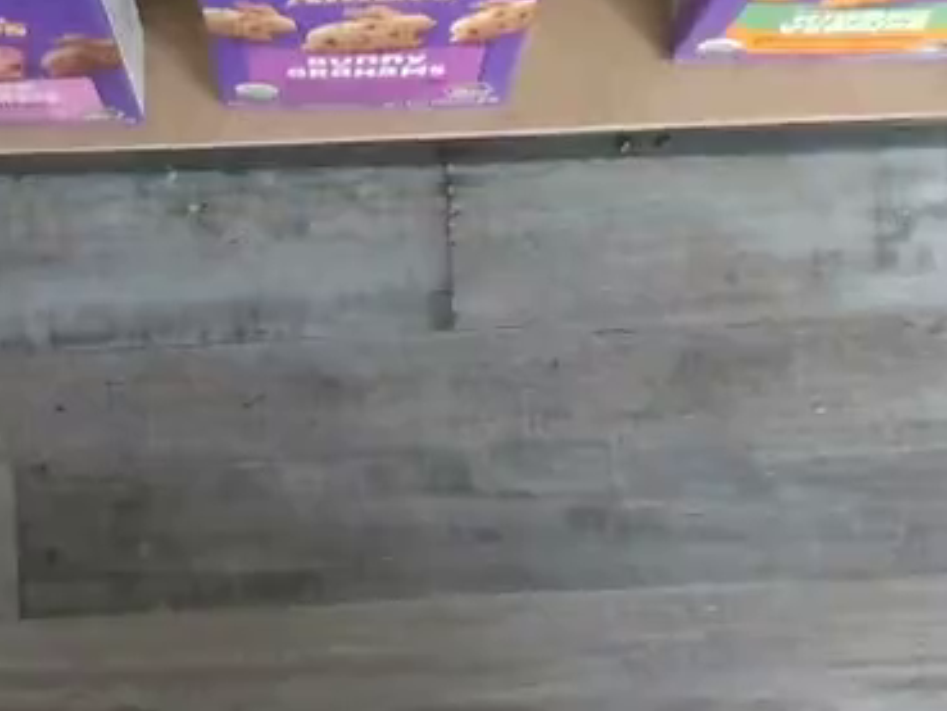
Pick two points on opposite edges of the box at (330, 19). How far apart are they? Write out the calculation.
Real span ≈ 13.7 cm
Edges: (206, 19), (532, 19)
Apparent span = 532 − 206 = 326 px
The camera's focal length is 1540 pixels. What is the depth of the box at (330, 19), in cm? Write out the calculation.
Depth = focal length × real span ÷ apparent span = 1540 × 13.7 ÷ 326 = 64.7 cm
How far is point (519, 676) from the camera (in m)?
0.817
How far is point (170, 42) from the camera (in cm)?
76.7
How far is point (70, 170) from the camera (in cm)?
84.0
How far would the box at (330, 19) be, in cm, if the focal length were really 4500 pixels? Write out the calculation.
Depth = focal length × real span ÷ apparent span = 4500 × 13.7 ÷ 326 = 189.1 cm
